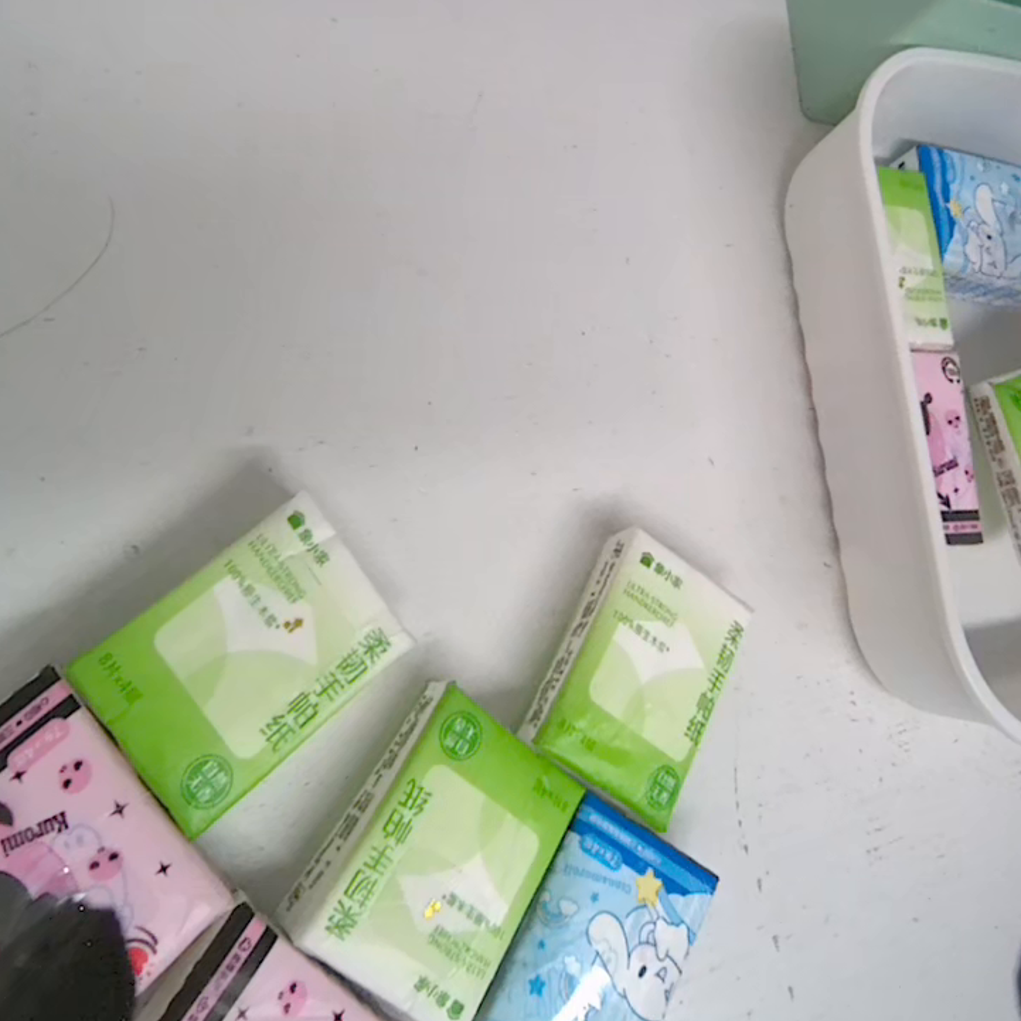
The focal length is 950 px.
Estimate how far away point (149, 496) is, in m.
0.28
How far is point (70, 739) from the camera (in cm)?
23.4
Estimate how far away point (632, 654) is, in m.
0.30
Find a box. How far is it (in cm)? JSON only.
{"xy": [217, 681], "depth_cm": 25.0}
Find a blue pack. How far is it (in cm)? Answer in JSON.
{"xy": [585, 989], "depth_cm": 27.2}
